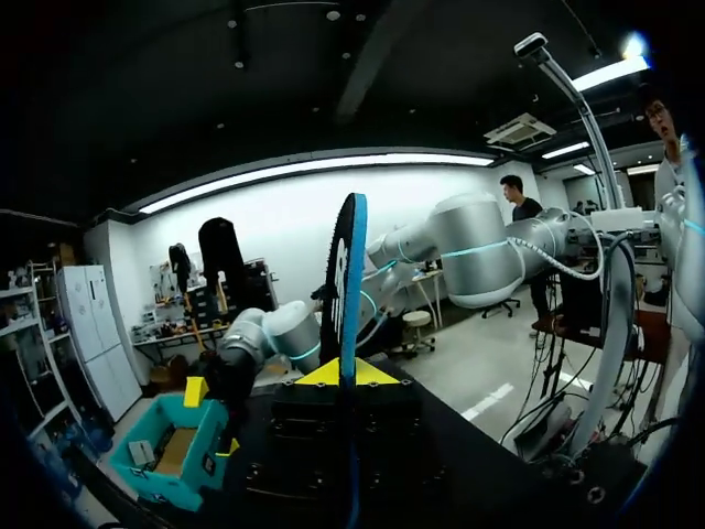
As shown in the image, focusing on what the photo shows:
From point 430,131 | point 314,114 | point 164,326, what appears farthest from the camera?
point 430,131

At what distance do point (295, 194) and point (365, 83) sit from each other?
71.52 inches

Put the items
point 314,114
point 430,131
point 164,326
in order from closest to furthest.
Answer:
point 164,326, point 314,114, point 430,131

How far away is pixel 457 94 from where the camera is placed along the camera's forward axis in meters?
2.443

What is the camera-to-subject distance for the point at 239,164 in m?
2.591

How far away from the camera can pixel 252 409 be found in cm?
72.4

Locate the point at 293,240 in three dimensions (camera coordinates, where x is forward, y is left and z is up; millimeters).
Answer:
(3124, 784, 405)

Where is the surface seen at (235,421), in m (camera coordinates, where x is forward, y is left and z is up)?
(0.631, 0.415, -0.544)

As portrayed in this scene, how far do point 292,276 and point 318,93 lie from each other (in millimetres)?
2500

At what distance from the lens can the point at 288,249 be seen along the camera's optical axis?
3.103 m

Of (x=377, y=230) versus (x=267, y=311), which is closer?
(x=267, y=311)

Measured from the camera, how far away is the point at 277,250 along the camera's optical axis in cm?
306.5

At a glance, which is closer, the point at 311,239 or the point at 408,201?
the point at 311,239

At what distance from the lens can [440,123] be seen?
3.295 m

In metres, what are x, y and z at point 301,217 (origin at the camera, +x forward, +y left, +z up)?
(3.156, 0.690, 0.736)

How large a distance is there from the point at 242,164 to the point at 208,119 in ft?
2.915

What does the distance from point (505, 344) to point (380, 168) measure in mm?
3064

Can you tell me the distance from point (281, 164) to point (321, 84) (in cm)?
118.4

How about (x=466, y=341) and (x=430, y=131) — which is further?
(x=430, y=131)

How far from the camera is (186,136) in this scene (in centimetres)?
229.6

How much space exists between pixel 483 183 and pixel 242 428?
5.131m

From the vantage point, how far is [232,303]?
253.9cm

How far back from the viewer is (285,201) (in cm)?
311.1
